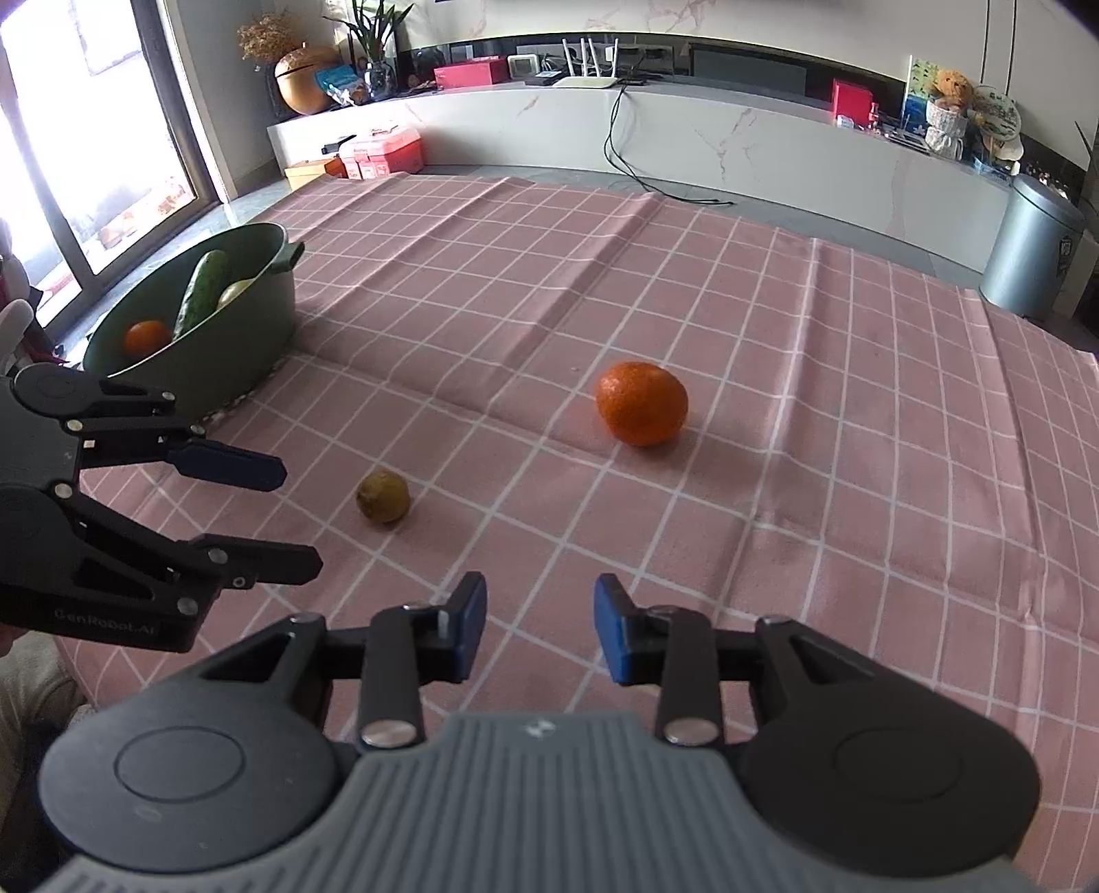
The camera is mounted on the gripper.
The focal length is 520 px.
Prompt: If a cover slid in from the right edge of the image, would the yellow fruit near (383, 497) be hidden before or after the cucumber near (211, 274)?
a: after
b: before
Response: b: before

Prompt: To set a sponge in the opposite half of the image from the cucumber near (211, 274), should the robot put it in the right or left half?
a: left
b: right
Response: b: right

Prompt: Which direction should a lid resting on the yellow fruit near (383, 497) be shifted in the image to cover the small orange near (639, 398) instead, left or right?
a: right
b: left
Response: a: right

